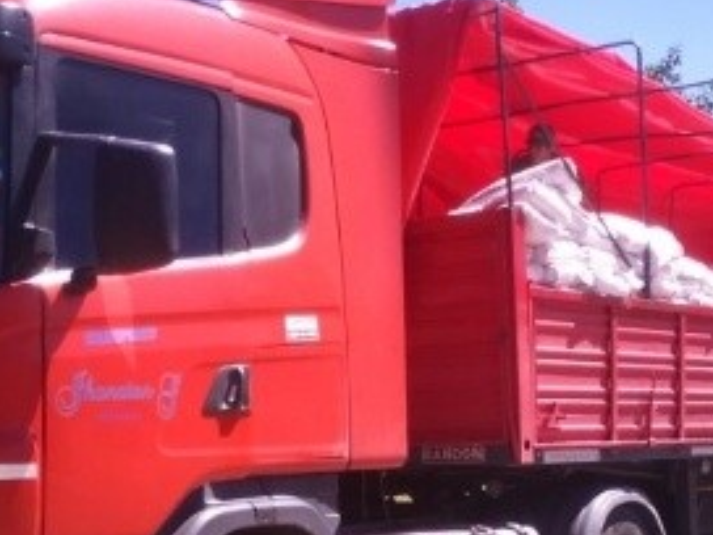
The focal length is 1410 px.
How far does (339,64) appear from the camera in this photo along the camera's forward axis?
6.45 meters

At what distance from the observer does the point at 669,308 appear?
803cm

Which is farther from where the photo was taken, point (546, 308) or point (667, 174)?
point (667, 174)

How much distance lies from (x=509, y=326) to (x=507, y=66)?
171 cm

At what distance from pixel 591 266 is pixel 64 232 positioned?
356 centimetres

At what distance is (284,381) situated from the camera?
5.62m

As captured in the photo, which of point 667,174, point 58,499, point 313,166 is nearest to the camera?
point 58,499

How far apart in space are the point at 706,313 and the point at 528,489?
161 cm

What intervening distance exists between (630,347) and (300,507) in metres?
2.85

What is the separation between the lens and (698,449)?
27.4 ft

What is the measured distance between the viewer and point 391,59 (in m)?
6.78

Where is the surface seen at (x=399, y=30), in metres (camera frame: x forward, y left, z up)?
(7.49, -0.23, 1.23)

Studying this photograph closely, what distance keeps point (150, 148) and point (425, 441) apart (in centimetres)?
272

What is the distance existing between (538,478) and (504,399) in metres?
1.14

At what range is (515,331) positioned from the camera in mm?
6768

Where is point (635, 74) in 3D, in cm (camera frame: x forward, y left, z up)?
(843, -164, 113)

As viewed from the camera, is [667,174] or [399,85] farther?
[667,174]

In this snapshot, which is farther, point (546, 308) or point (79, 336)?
point (546, 308)

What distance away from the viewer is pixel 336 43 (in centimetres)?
648

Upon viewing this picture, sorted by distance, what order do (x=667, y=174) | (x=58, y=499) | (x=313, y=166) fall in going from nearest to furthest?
(x=58, y=499)
(x=313, y=166)
(x=667, y=174)

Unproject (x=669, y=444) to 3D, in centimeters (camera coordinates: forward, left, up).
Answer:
(807, -180, -102)

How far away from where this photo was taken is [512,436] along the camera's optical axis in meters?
6.72

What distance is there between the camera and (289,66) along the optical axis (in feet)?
20.0
